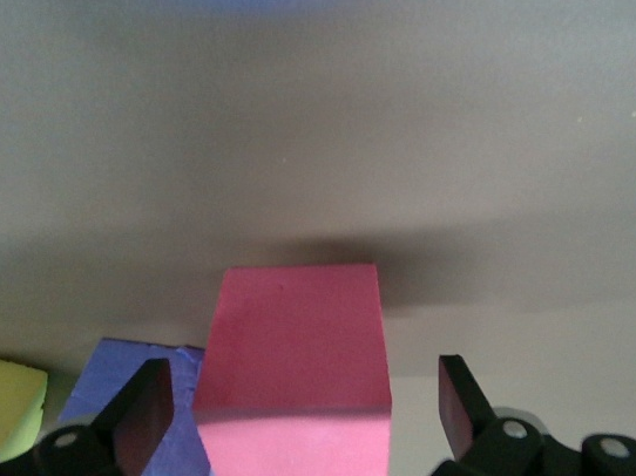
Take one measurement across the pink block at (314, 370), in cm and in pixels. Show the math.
True size ≈ 5.7 cm
Edges: (202, 370), (387, 370)
Apparent size = 387 - 202 = 185 px
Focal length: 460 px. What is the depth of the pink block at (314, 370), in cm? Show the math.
Depth = focal length · true size / apparent size = 460 · 5.7 / 185 = 14.2 cm
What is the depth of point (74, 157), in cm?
15.2
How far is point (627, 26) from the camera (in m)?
0.12
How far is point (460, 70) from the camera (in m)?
0.13
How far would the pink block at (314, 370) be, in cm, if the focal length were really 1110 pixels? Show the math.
Depth = focal length · true size / apparent size = 1110 · 5.7 / 185 = 34.2 cm
